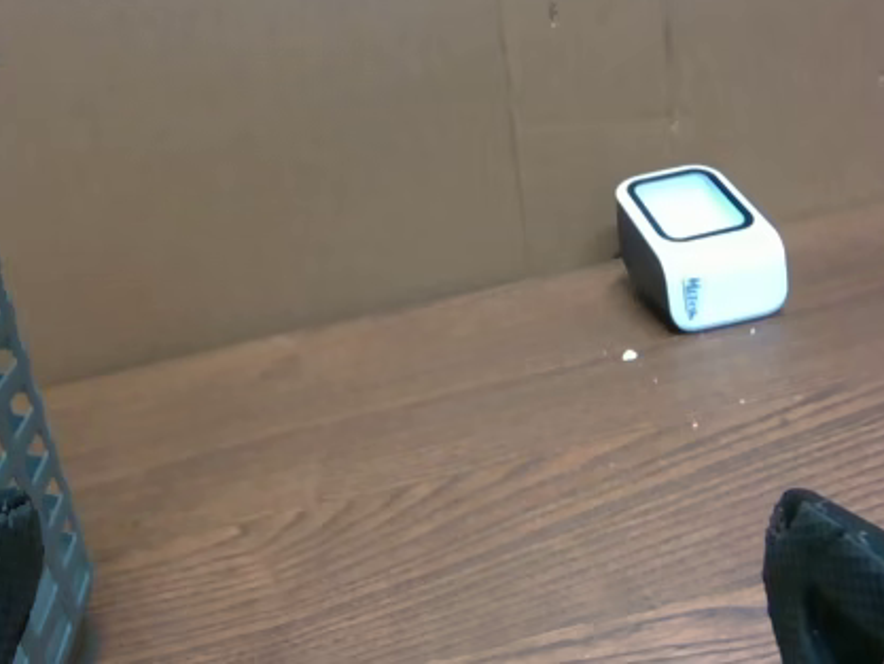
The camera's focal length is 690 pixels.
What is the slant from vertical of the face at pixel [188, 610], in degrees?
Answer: 90°.
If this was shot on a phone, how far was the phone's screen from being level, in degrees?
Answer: 63°.
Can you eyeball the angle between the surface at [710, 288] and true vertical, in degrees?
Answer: 5°.
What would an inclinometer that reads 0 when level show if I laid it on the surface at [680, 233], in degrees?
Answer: 18°.
